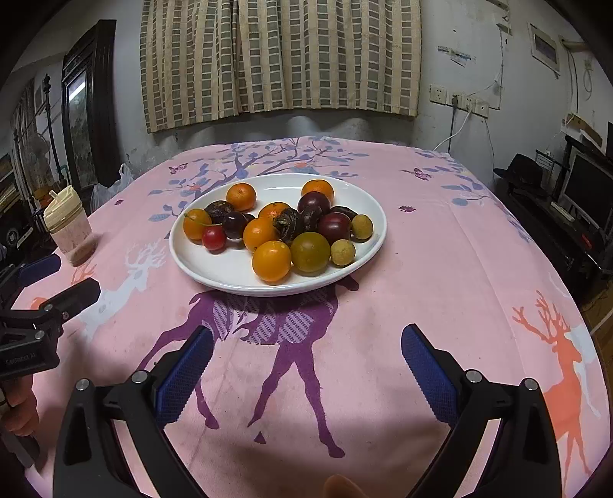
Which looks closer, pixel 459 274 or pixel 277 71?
pixel 459 274

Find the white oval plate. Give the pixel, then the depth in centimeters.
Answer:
[215,268], 23.8 centimeters

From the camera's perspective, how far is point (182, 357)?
7.9 cm

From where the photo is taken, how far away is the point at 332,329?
0.613 feet

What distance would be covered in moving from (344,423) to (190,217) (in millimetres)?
260

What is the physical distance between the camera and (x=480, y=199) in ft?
1.12

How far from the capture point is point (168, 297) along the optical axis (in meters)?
0.21

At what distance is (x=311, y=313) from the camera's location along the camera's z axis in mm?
198

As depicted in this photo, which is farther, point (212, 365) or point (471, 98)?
point (471, 98)

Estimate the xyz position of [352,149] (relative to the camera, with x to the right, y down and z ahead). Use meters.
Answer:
(0.121, -0.304, 0.586)

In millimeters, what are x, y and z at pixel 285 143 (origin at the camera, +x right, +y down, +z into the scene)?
(-66, -346, 630)

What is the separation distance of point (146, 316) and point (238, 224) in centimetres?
14.1

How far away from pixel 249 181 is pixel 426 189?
1.043ft

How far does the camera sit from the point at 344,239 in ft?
0.78

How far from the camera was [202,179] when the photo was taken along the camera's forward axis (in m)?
0.46

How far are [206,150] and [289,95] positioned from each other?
514 millimetres

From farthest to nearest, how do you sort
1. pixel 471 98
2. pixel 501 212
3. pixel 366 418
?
pixel 471 98 → pixel 501 212 → pixel 366 418

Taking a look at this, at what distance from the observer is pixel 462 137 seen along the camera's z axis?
0.87 metres
